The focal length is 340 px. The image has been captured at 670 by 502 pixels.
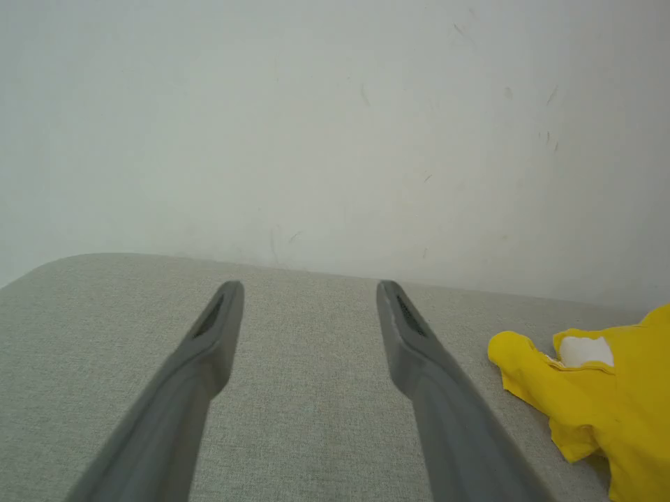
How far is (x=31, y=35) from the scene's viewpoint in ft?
1.437

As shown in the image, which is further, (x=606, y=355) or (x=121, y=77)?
(x=121, y=77)

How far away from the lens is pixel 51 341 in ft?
0.924

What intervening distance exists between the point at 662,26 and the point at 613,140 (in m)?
0.155

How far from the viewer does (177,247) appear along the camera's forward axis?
592 millimetres

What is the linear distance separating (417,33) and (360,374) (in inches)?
16.93

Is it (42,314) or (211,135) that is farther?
(211,135)

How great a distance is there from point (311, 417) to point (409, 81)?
0.436 meters

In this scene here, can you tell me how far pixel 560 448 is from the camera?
23.9 cm

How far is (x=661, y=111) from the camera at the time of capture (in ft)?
1.605

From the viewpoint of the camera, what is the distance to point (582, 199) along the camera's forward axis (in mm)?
551

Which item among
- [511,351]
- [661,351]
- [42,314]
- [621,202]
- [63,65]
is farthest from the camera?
[621,202]

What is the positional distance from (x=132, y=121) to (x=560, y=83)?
614 mm

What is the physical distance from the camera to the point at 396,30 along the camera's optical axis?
1.464 ft

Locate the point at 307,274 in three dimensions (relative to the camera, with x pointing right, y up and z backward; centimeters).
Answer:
(-3.7, -3.1, -45.0)

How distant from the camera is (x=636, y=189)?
543mm

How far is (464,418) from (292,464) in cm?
18.6

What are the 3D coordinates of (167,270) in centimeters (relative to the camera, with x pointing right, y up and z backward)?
(-20.6, -2.5, -41.8)

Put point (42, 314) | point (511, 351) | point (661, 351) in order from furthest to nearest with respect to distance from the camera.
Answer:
point (42, 314)
point (511, 351)
point (661, 351)

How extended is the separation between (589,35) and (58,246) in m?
0.889

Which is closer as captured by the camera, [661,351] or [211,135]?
[661,351]

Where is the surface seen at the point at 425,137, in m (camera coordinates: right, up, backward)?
(0.132, 0.167, -0.508)

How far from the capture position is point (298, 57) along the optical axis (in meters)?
0.460
